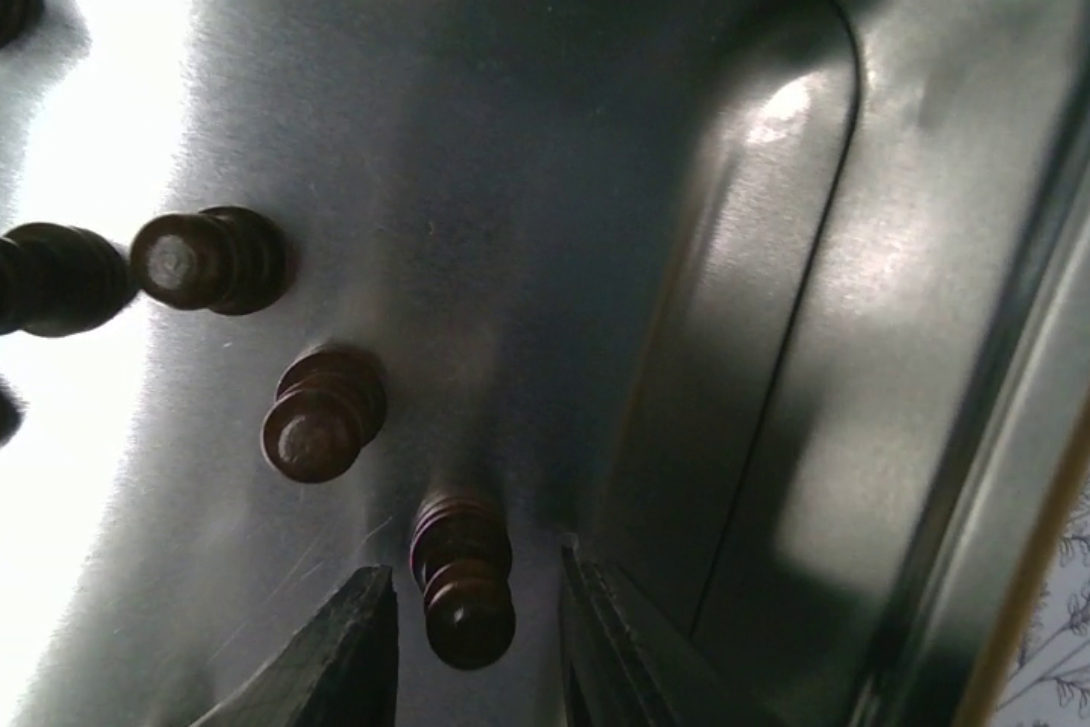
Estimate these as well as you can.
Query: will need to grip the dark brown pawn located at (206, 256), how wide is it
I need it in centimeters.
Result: 1.1 cm
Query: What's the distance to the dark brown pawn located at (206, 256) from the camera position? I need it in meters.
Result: 0.071 m
